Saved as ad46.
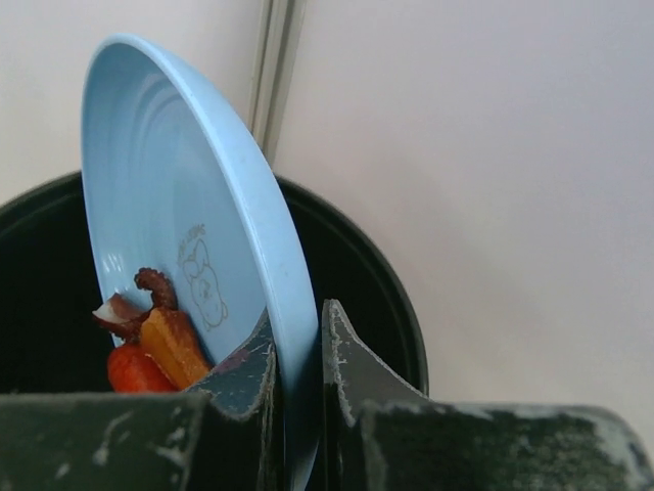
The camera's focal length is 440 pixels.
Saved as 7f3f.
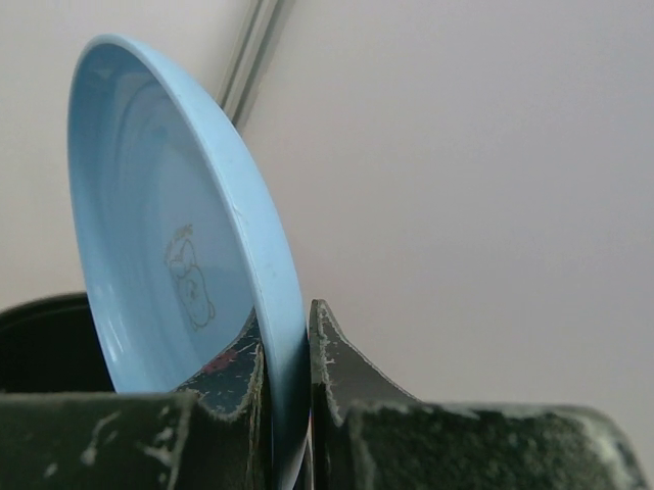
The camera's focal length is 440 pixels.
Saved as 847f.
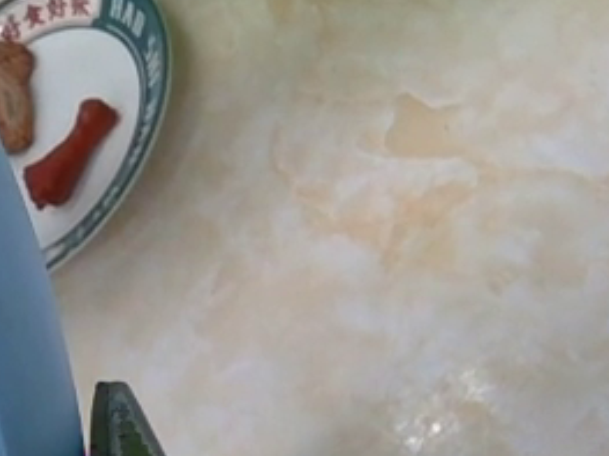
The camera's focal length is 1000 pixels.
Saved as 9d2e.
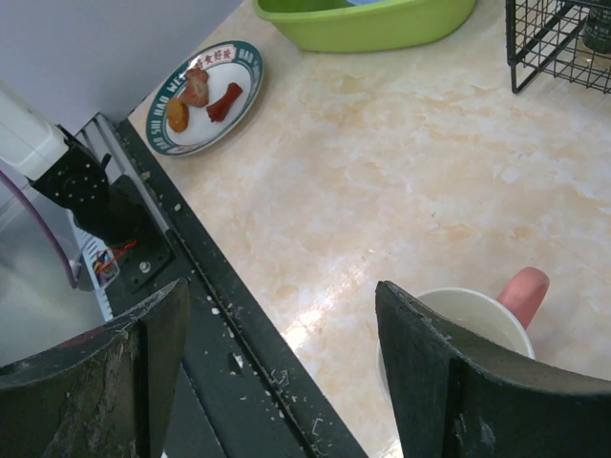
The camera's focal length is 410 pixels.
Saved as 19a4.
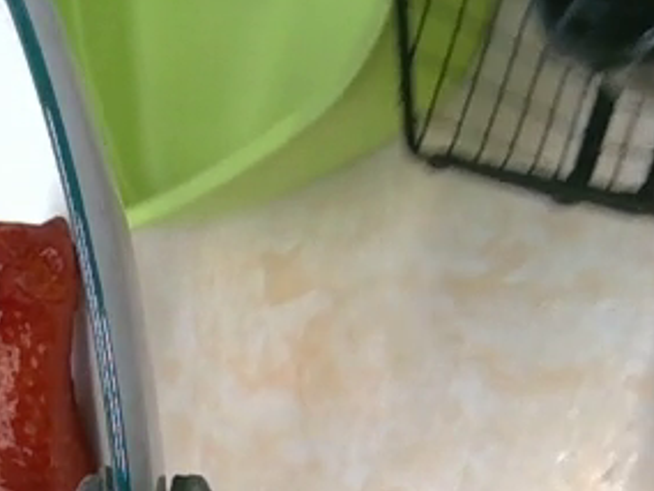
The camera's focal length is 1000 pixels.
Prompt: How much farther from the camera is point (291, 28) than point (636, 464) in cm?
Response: 15.4

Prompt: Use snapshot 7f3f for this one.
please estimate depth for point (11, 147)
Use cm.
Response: 42.7

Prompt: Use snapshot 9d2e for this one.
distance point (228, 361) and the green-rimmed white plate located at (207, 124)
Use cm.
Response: 32.6

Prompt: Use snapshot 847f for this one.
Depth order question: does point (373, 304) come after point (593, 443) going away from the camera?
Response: yes

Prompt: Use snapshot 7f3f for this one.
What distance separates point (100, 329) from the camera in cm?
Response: 24.4

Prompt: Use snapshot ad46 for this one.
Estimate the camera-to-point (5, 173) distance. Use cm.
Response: 44.9

